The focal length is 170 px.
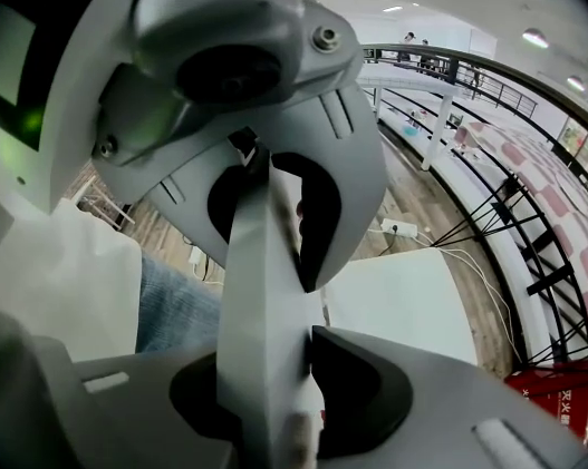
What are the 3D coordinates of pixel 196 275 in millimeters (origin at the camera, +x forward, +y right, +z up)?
(1029, -660, -277)

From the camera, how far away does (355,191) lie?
0.235 feet

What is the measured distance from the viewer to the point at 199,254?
3.644 ft

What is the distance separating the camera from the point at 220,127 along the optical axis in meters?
0.053

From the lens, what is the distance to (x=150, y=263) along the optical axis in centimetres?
18.4

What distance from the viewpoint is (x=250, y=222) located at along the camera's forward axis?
0.065 meters

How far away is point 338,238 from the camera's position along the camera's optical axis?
3.49 inches

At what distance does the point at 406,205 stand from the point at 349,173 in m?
1.295

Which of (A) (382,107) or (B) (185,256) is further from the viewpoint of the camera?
(A) (382,107)

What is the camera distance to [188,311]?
19.7 centimetres

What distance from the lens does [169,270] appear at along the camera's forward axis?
8.18 inches

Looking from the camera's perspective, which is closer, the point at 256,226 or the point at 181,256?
the point at 256,226

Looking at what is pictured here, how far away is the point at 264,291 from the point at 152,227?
1.993m

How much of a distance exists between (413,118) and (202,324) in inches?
90.70

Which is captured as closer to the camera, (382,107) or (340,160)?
(340,160)

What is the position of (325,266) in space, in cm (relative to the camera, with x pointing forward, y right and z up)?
(10.0, 1.9, -2.0)
